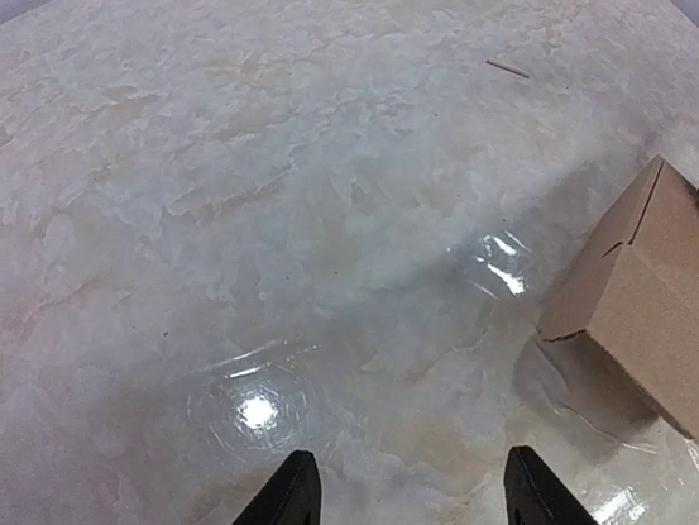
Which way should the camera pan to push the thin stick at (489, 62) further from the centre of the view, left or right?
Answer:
left
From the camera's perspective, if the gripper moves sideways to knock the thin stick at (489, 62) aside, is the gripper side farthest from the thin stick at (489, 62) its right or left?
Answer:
left
